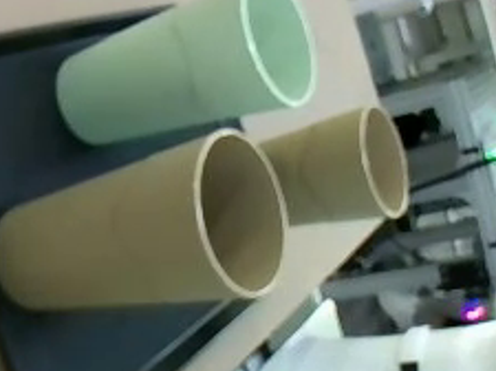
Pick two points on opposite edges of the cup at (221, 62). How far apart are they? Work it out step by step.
True size ≈ 17.0 cm
Edge pixels: (75, 132), (306, 23)
Apparent size = √((306 − 75)² + (132 − 23)²) = 255 px
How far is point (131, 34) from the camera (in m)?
0.499
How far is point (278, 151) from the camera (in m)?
0.601
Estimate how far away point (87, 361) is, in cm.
52.2
